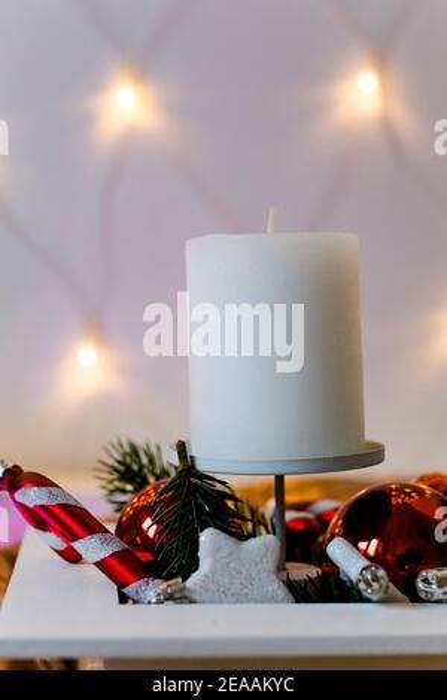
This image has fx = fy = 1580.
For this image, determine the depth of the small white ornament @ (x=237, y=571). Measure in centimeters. Close to 59.1 centimeters.
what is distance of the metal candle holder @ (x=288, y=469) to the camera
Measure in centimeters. It's 60.2 centimeters away.
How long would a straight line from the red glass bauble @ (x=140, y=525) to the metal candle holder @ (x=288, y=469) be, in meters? 0.095 meters
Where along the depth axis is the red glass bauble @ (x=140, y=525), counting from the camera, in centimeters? That's 67.0 centimeters.
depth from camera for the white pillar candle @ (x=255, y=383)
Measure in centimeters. That's 61.7 centimeters.
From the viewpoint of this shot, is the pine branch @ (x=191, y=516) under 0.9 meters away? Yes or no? Yes
